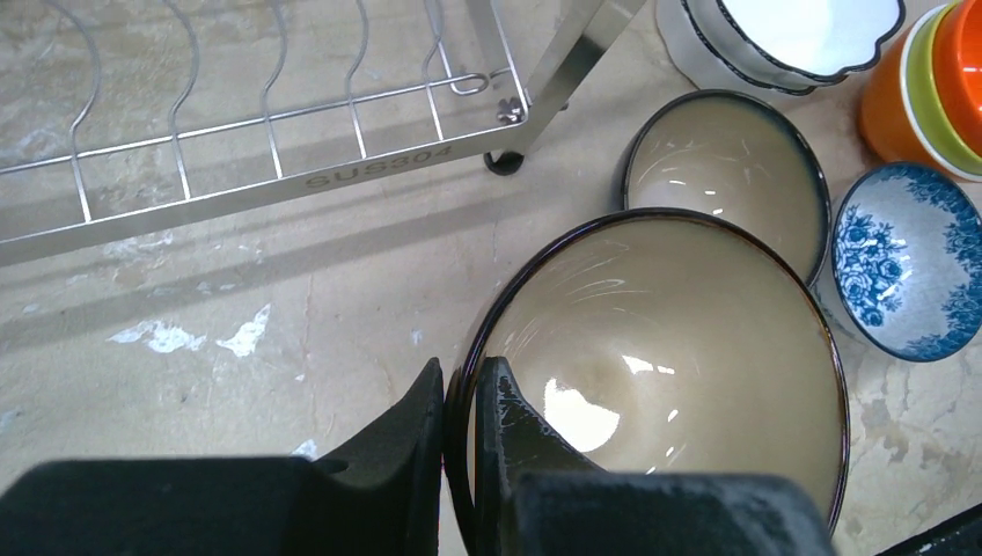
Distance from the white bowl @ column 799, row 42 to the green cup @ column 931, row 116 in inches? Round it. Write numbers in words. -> Three inches
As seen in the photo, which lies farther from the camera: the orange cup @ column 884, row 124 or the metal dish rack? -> The orange cup
